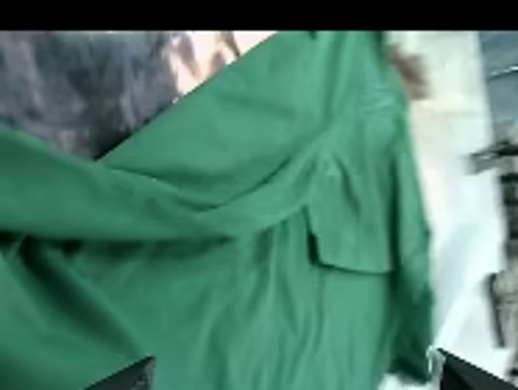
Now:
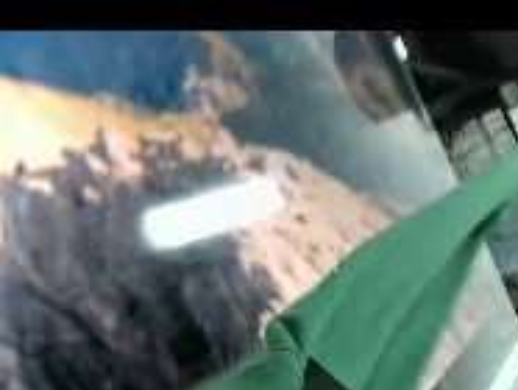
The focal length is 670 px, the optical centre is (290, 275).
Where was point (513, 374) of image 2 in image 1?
[482, 259]
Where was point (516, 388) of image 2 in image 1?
[482, 273]
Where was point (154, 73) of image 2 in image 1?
out of view
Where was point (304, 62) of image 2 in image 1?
out of view
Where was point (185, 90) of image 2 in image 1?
out of view
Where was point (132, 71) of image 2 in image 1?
out of view
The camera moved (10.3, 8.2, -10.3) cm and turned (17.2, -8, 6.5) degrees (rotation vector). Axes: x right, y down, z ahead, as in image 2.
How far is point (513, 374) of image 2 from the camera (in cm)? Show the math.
Match in image 1: (482, 259)
Lens distortion: small
With the camera's turn undone = (482, 259) rotated by (-17.2, 8, -6.5) degrees = (606, 440)
Shift in x = 606 - 513 = 93 px
Pixels from centre = 606 - 290 = 316 px
Depth = (focal length * move right - pixels from centre * move ahead) / shift = (670 * 10.3 - 316 * (-10.3)) / 93 = (6901 - (-3254.8)) / 93 = 10155.8 / 93 = 109.2 cm
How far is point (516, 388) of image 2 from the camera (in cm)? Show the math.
Match in image 1: (482, 273)
Lens distortion: small
With the camera's turn undone = (482, 273) rotated by (-17.2, 8, -6.5) degrees = (610, 455)
Shift in x = 610 - 516 = 94 px
Pixels from centre = 610 - 290 = 320 px
Depth = (focal length * move right - pixels from centre * move ahead) / shift = (670 * 10.3 - 320 * (-10.3)) / 94 = (6901 - (-3296)) / 94 = 10197 / 94 = 108.5 cm
